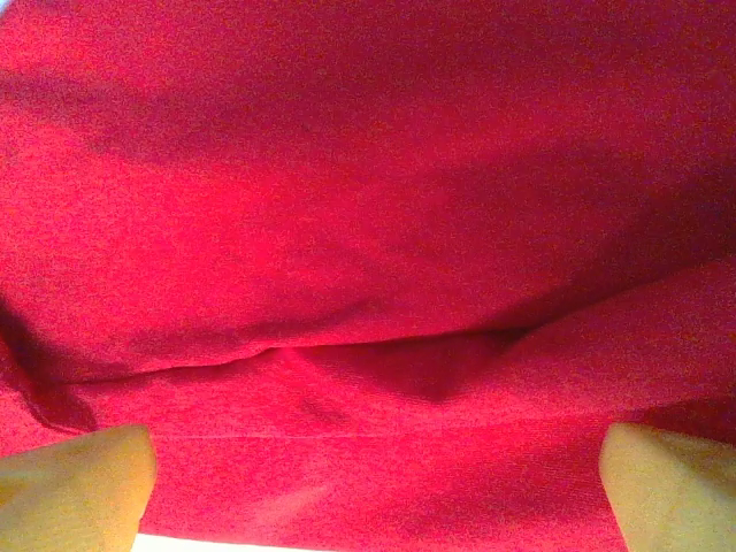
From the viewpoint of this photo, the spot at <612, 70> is 0.079 meters away.
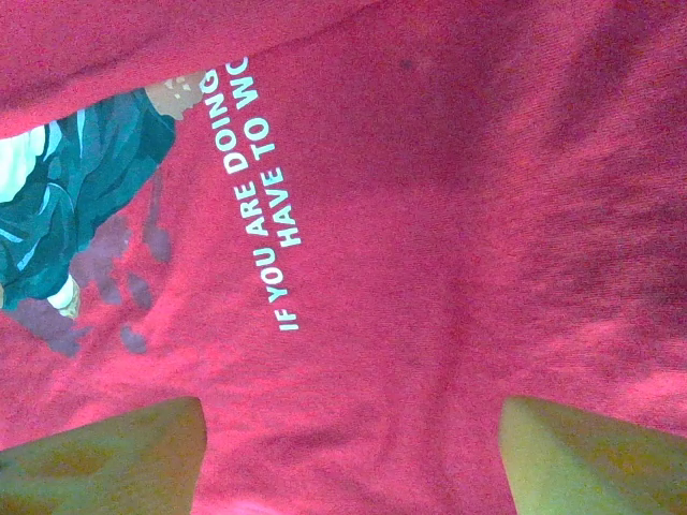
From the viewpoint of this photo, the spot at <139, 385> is 0.219 meters away.
